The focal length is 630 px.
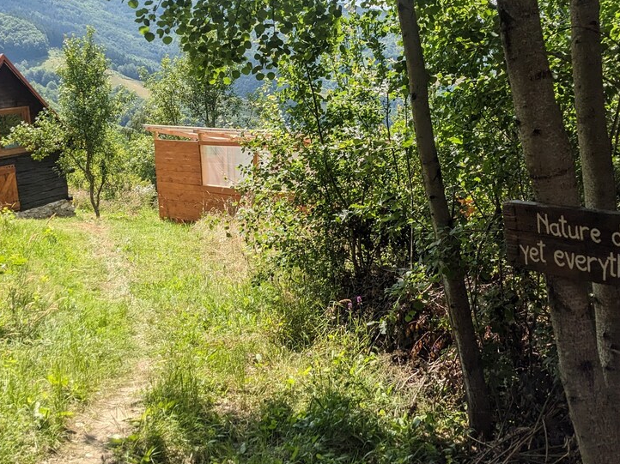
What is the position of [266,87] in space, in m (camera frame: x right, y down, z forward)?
(-0.50, -1.67, 7.16)

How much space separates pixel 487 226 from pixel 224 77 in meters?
1.91

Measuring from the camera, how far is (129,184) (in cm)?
3558

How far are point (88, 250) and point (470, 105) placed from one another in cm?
973

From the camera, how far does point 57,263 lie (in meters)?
9.32

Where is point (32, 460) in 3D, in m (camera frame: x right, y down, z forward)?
(-1.65, 1.36, 3.92)

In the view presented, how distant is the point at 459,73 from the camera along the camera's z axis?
11.8ft

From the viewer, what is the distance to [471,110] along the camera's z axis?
3539 millimetres

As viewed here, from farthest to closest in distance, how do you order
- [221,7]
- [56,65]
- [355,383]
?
[56,65] > [355,383] > [221,7]

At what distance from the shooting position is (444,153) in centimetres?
459

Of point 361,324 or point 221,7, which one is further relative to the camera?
point 361,324

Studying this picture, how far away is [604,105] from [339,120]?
3.92 metres

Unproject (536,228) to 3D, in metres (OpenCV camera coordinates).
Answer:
(0.80, -0.01, 2.17)

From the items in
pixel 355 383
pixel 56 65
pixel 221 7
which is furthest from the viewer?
pixel 56 65

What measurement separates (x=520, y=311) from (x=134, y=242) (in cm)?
1021

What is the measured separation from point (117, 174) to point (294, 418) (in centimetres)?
3045

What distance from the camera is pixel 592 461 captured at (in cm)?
223

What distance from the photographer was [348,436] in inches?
162

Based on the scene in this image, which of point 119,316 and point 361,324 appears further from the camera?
point 119,316

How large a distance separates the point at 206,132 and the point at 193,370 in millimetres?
11719

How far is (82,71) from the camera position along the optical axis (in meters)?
22.4

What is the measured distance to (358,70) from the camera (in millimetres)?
6207

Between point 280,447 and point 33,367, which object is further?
point 33,367
